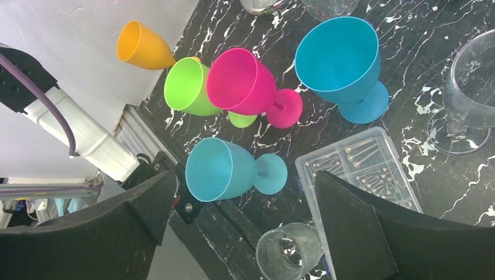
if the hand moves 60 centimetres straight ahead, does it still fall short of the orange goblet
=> no
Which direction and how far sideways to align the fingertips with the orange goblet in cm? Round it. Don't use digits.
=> left by nineteen centimetres
